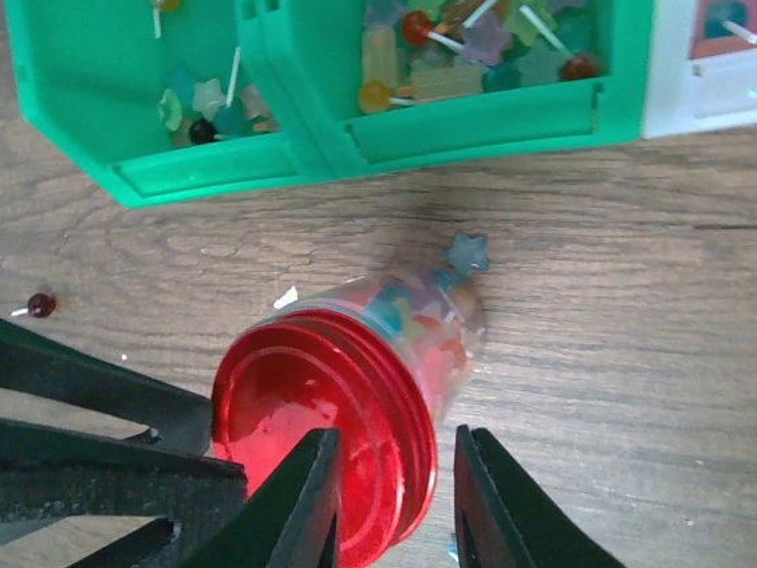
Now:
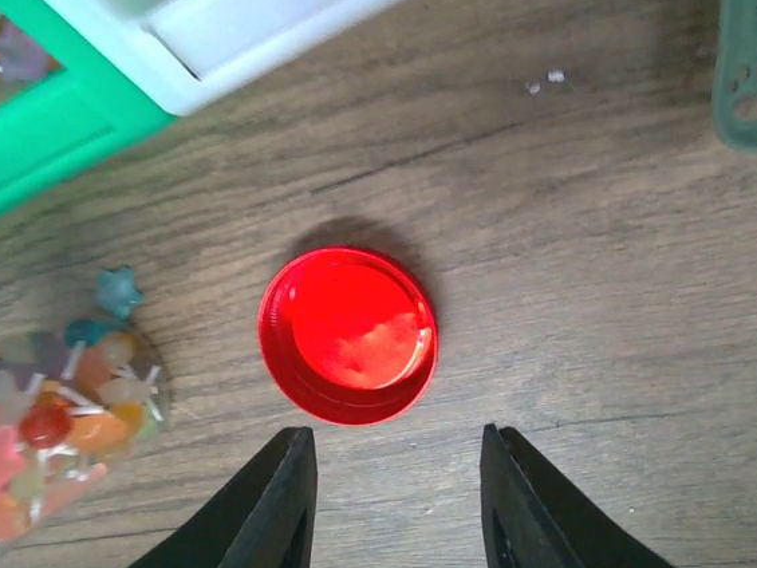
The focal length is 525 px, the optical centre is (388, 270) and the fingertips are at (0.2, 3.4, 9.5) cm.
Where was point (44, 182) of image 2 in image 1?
[489, 155]
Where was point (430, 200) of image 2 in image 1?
out of view
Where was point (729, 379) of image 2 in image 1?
out of view
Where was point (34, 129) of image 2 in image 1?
[528, 113]
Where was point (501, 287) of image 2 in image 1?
out of view
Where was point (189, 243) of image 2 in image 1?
[555, 234]
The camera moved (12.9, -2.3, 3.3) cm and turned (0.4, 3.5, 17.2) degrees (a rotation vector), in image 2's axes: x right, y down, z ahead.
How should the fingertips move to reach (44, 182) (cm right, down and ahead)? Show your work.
Same point in image 1: (489, 155)
Lens distortion: small
Corrected for the turn = (489, 155) rotated by (-0.4, -3.5, -17.2) degrees = (419, 140)
Parallax in x = 419 - 44 = 375 px
Pixels from centre = 419 - 388 = 31 px
Depth = (focal length * move right - pixels from centre * move ahead) / parallax = (525 * 12.9 - 31 * 3.3) / 375 = (6772.5 - 102.3) / 375 = 6670.2 / 375 = 17.8 cm
Right of the camera = (x - centre x) * depth / focal length = (44 - 388) * 17.8 / 525 = -11.7 cm
Down from the camera = (y - centre y) * depth / focal length = (182 - 270) * 17.8 / 525 = -3.0 cm
From the fingertips = (right, down, depth) - fingertips = (-11.7, -3.0, 17.8) - (0.2, 3.4, 9.5) = (-11.9, -6.4, 8.3) cm
Would the fingertips close on that exact spot? no
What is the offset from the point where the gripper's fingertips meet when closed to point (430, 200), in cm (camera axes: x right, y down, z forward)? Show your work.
Same point in image 1: out of view, so can't triangulate
Depth ≈ 17.9 cm
Right of the camera = (x - centre x) * depth / focal length = (430 - 388) * 17.9 / 525 = 1.4 cm
Down from the camera = (y - centre y) * depth / focal length = (200 - 270) * 17.9 / 525 = -2.4 cm
From the fingertips = (right, down, depth) - fingertips = (1.4, -2.4, 17.9) - (0.2, 3.4, 9.5) = (1.2, -5.8, 8.4) cm
Would the fingertips close on that exact spot? no
